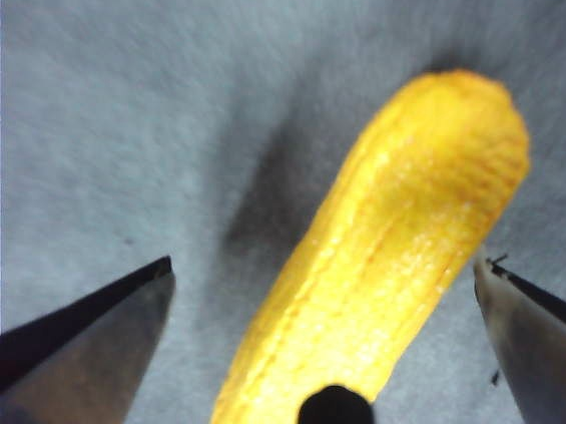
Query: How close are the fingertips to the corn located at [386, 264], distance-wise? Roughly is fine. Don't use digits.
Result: two centimetres
